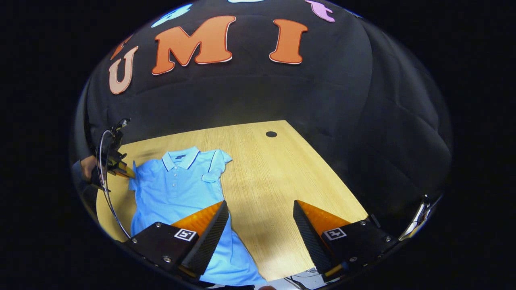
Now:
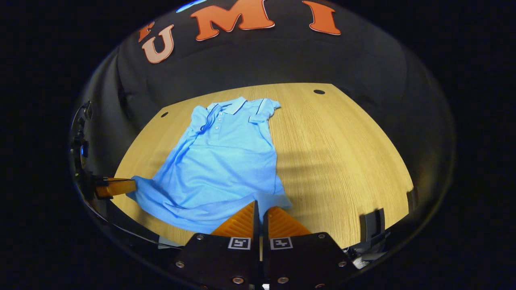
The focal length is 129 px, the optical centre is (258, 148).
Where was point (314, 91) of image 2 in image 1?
[266, 133]
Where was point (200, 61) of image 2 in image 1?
[155, 100]
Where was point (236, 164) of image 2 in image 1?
hidden
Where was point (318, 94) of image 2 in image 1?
[270, 137]
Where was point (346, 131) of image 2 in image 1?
[296, 182]
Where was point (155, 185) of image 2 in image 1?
hidden
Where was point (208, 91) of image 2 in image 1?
[163, 132]
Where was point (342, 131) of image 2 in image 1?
[291, 182]
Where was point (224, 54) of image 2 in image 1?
[178, 94]
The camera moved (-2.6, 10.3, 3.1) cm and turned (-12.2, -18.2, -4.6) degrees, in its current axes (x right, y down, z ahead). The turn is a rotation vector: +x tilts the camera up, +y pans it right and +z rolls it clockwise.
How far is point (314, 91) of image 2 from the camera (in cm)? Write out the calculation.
Match in image 1: (266, 133)
Lens distortion: too large to triangulate
Estimated depth ≈ 47.8 cm
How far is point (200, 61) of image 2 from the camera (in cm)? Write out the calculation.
Match in image 1: (155, 100)
Lens distortion: too large to triangulate
Estimated depth ≈ 43.9 cm
